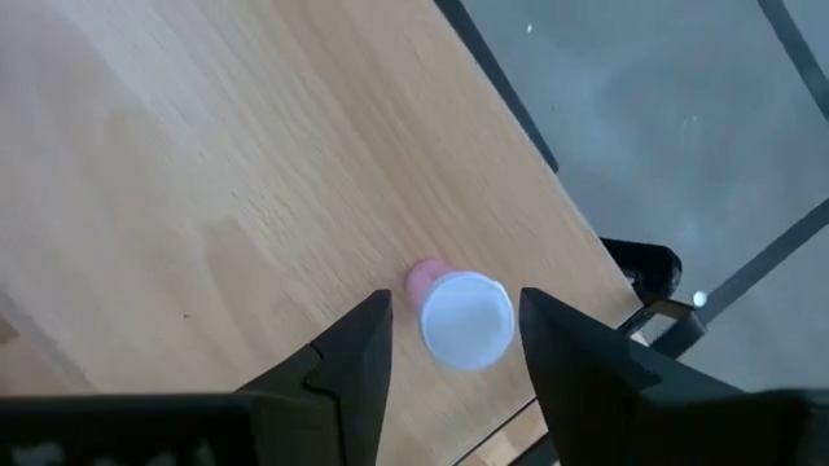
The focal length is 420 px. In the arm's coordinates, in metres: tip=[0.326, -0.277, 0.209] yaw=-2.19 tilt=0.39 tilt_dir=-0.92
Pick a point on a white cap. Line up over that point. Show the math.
White cap: pixel (468, 316)
Spot straight below the gripper: (458, 300)
Gap right in the picture: about 0.003 m
Gap up in the picture: about -0.004 m
Picture right, in the arm's axes = (cos(yaw), sin(yaw)) = (cos(-2.19), sin(-2.19)) = (-0.580, -0.814)
Picture up, in the arm's axes = (-sin(yaw), cos(yaw)) = (0.814, -0.580)
Move = gap right * picture right + gap up * picture up = 0.003 * (-0.580, -0.814) + (-0.004) * (0.814, -0.580) = (-0.005, 0.000) m
New position = tip + move = (0.326, -0.277) + (-0.005, 0.000) = (0.321, -0.277) m
Distance to move = sqrt((-0.005)^2 + 0.000^2) = 0.005 m
Lined up already (within 0.02 m)? 0.005 < 0.02, so yes
